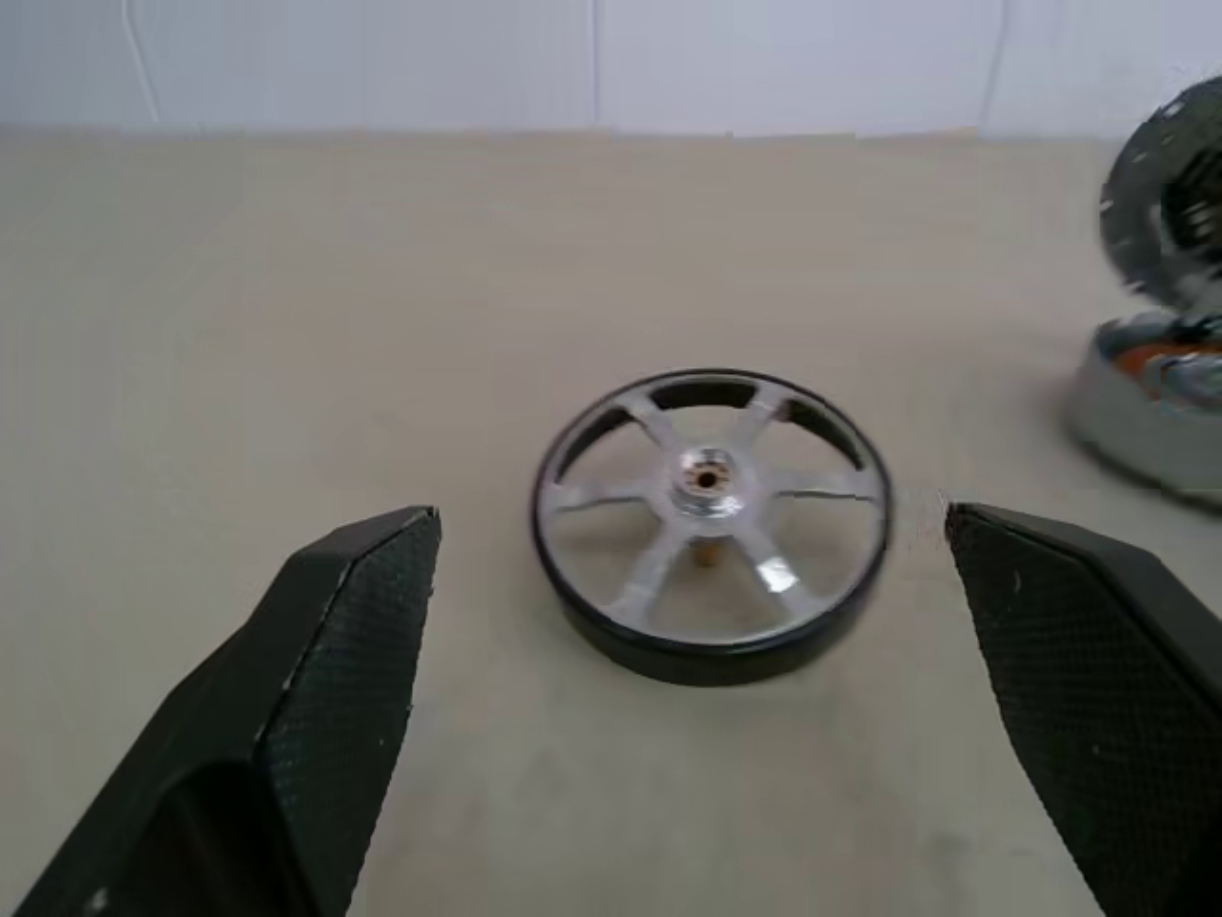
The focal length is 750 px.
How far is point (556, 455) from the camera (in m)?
0.196
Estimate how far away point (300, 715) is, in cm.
6.2
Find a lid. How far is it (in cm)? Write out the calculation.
Position in the image: (1159, 205)
Opposite edges: (1160, 109), (1160, 302)
Size in the image = 302 - 109 = 193 px
Real size: about 5.6 cm
Depth = focal length * real size / size in the image = 750 * 5.6 / 193 = 21.8 cm
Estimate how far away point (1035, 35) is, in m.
0.540
